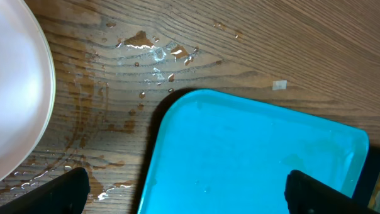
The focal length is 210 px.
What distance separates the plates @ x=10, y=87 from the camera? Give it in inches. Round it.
6 inches

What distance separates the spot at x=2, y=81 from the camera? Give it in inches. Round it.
6 inches

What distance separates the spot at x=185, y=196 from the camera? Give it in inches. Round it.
10 inches

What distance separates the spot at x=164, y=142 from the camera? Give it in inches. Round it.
9 inches

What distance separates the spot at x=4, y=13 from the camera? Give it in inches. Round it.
5 inches

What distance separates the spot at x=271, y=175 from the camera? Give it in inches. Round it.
12 inches

